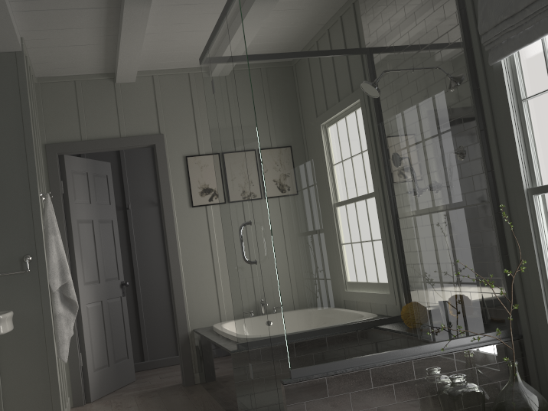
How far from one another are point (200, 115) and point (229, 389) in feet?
8.60

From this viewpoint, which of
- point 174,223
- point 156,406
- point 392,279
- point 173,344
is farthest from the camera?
point 173,344

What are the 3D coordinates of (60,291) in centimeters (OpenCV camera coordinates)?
(-152, 61, 485)

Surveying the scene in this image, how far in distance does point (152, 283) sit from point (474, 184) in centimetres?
442

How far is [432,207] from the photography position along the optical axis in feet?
11.2

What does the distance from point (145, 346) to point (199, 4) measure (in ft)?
12.5

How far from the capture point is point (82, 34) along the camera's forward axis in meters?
4.88

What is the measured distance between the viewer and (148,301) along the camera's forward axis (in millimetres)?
7099

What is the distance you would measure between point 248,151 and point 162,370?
409 cm

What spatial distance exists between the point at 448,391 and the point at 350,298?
601mm

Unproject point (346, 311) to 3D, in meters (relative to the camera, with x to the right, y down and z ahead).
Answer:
(0.34, 0.50, 3.23)

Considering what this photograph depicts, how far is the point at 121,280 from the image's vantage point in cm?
645

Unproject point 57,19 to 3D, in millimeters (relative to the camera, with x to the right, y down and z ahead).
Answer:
(-1457, -1255, 4509)

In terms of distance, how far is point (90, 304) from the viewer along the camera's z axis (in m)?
5.89

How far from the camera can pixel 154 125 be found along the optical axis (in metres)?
5.98

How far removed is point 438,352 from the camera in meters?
3.29

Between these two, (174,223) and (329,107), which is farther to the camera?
(174,223)

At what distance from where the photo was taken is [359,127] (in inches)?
132

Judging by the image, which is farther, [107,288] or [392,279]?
[107,288]

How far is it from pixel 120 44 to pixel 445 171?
2677mm

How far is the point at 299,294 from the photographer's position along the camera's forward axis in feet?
10.4

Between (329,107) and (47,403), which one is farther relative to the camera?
(47,403)

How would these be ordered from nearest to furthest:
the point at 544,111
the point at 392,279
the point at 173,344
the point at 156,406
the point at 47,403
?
the point at 544,111 → the point at 392,279 → the point at 47,403 → the point at 156,406 → the point at 173,344
